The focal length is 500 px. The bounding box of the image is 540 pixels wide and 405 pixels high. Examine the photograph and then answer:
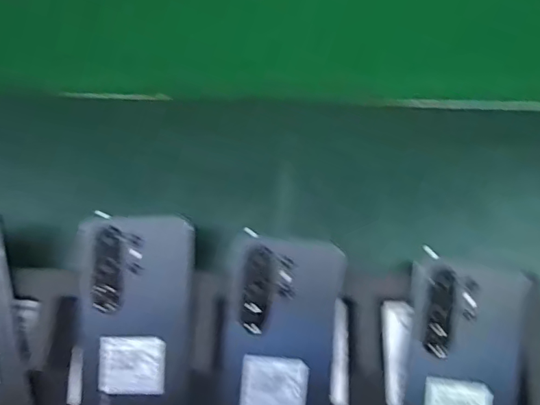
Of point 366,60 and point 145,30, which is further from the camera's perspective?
point 366,60

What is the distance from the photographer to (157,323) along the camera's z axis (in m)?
0.36

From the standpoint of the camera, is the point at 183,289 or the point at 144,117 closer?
the point at 183,289

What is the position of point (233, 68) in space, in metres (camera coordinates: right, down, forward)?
(-0.052, -0.197, 0.727)

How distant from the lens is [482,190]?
0.41 m

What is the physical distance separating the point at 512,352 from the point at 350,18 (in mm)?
543

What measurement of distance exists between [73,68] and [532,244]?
538mm

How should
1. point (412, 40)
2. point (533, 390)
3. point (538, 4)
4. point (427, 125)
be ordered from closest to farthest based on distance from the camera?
point (533, 390)
point (427, 125)
point (538, 4)
point (412, 40)

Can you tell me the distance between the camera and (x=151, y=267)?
0.36 m

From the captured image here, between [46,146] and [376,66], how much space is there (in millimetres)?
470

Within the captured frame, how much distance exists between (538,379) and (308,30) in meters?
0.56

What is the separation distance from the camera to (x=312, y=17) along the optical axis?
2.378 feet

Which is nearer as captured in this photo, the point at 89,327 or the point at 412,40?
the point at 89,327

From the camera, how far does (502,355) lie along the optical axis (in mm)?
337

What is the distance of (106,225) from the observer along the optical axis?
1.194 feet

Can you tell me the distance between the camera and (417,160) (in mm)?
429

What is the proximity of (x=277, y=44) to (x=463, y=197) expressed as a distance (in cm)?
42.3

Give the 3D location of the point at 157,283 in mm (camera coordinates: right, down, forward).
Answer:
(-79, 57, 363)

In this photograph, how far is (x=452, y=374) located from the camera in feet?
1.11

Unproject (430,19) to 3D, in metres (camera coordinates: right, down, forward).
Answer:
(0.234, -0.267, 0.699)

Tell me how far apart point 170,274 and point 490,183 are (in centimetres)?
26.6

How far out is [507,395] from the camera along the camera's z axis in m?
0.33

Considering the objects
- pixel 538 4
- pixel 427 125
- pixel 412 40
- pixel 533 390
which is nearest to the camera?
pixel 533 390
